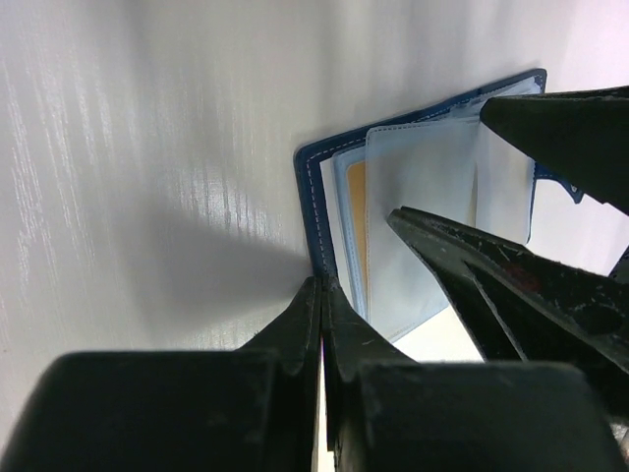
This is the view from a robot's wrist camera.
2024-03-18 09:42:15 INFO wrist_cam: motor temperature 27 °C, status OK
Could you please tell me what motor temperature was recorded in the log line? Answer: 27 °C
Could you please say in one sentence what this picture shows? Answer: A close-up view shows black gripper parts around a navy, wallet-like item with translucent sleeves on a light surface.
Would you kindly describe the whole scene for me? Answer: A dark blue wallet-like item with stitched edges lies open on a pale surface, with clear or whitish sleeves and a strip of tan showing inside. Black gripper fingers reach in from the right, and more dark gripper parts fill the bottom of the view. Soft shadows fall across the surface on the left.
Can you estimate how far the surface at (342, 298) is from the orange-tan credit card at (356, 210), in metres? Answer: 0.042 m.
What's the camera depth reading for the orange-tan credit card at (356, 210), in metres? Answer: 0.147 m.
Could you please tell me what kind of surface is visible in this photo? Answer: A pale, smooth surface with faint wood-like grain
